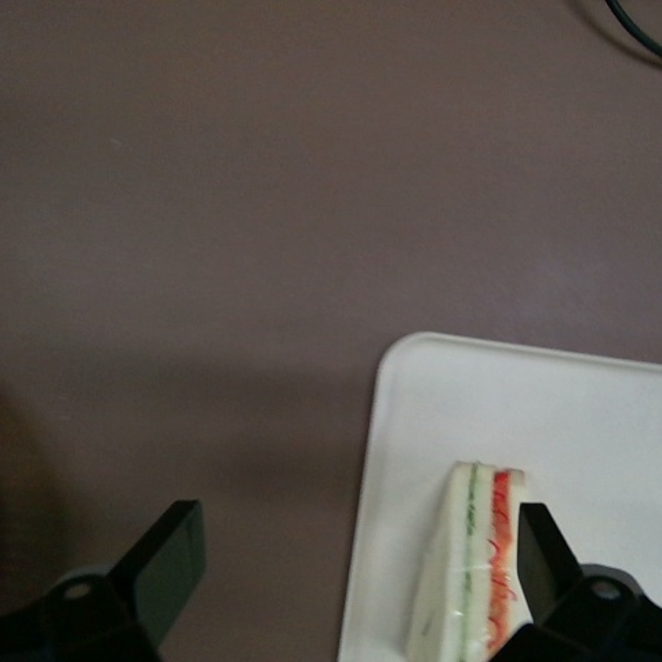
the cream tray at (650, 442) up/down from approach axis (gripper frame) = 5.6 centimeters down.
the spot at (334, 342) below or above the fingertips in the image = Above.
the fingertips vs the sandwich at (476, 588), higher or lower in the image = Higher.
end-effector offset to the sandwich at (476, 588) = 5.5 centimeters to the right, then 11.8 centimeters down, then 13.2 centimeters forward.
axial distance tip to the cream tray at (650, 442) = 20.7 centimeters.
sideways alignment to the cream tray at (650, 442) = 18.7 centimeters to the right.
